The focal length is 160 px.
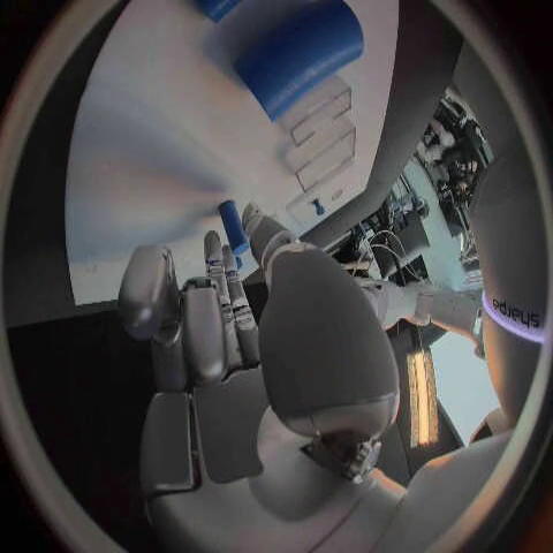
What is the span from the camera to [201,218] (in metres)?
0.138

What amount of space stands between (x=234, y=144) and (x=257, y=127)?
1.9 cm

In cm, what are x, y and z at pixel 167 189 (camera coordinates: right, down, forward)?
(-7.6, -5.0, 9.1)

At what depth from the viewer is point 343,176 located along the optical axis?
0.203m

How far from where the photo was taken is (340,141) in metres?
0.112

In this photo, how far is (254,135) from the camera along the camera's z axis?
0.095 metres

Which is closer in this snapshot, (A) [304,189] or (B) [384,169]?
(A) [304,189]

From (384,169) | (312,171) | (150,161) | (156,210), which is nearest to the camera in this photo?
(150,161)

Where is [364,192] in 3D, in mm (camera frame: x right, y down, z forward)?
(231, -166, 326)

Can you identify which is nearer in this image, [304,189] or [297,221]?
[304,189]

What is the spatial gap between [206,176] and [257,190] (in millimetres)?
60

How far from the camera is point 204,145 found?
0.270 feet

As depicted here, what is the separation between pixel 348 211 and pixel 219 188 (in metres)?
0.389

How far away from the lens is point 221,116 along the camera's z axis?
7.3cm

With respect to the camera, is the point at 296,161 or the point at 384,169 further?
the point at 384,169

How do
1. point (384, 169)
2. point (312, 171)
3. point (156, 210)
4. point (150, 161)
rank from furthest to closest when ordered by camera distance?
point (384, 169)
point (312, 171)
point (156, 210)
point (150, 161)

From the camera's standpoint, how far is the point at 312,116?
87mm

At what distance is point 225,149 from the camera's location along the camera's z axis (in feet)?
0.305

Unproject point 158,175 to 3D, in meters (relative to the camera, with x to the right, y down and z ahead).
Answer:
(-0.075, -0.053, 0.078)

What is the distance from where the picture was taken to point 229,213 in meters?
0.125

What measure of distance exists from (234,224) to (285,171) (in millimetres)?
72

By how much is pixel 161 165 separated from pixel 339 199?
0.959ft

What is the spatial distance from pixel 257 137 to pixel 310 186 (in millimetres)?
78
